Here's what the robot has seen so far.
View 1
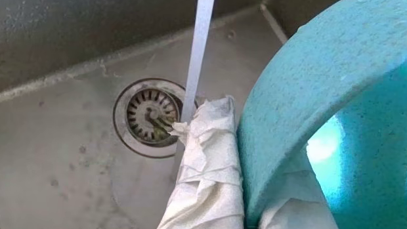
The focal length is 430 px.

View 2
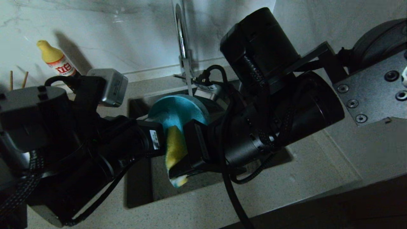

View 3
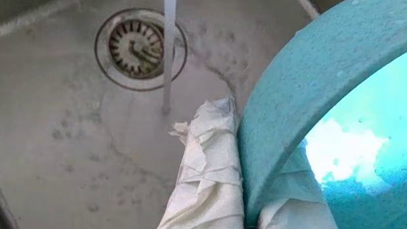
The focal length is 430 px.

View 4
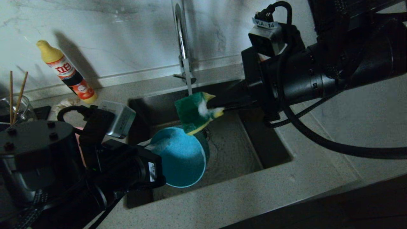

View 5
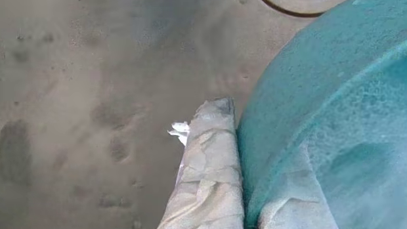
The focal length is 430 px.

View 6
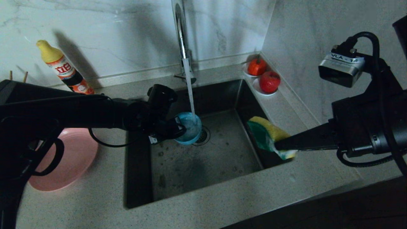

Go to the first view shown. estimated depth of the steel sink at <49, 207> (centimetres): 50.8
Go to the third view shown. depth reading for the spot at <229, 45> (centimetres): 57.6
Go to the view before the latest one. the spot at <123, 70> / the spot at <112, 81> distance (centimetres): 1.1
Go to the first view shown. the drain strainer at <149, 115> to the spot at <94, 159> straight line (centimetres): 9.7
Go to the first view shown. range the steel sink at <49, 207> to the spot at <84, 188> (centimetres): 4.7
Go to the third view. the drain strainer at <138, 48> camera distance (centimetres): 56.1
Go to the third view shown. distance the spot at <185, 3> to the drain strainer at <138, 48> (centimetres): 9.1
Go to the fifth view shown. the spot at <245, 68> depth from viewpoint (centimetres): 32.4
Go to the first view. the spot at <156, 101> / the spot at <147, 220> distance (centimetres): 16.7
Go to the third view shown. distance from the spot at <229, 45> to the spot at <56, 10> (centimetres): 22.9
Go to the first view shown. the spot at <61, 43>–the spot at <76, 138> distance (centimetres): 12.3
